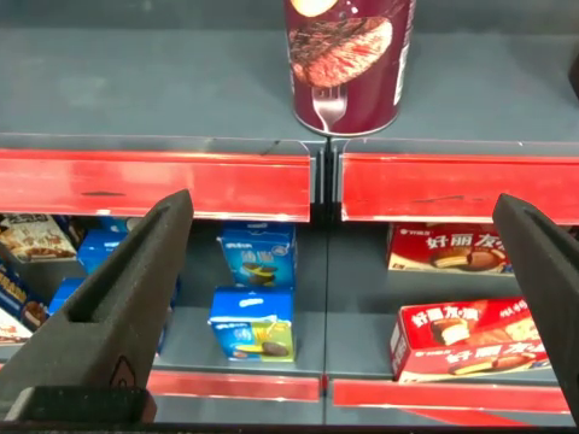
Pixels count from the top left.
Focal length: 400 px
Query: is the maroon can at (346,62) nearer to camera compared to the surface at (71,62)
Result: Yes
